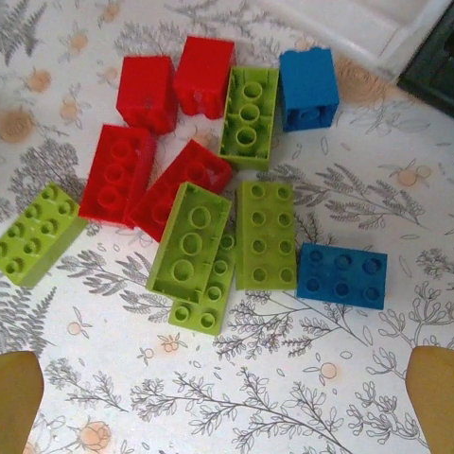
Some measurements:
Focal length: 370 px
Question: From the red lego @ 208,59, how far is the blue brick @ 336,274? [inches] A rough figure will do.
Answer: The distance of the red lego @ 208,59 from the blue brick @ 336,274 is about 6 inches.

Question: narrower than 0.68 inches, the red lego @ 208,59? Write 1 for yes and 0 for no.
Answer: 0

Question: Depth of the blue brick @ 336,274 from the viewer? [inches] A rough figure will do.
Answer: The depth of the blue brick @ 336,274 is 8 inches.

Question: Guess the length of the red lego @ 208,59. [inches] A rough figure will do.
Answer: The span of the red lego @ 208,59 along its longest direction is 2 inches.

